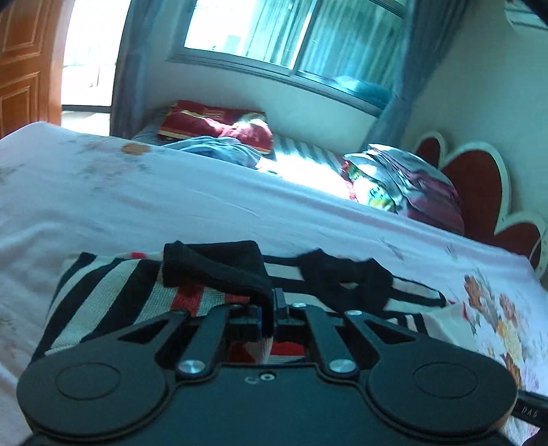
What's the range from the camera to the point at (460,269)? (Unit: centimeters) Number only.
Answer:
47.3
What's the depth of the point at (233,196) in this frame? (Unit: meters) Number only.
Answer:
0.409
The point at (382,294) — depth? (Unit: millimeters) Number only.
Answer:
334
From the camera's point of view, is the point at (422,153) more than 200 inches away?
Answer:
no
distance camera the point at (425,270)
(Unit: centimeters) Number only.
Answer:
42.3
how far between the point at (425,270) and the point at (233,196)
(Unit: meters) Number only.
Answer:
0.383
